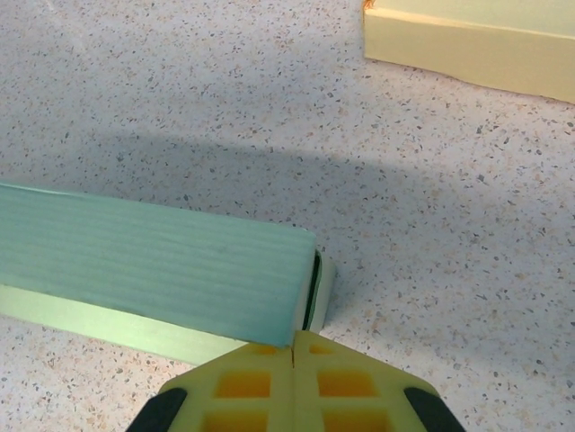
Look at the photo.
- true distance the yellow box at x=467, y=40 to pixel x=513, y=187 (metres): 0.09
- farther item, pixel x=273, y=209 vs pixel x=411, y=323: pixel x=273, y=209
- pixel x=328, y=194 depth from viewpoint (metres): 0.22
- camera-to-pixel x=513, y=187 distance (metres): 0.20
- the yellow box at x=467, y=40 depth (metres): 0.20
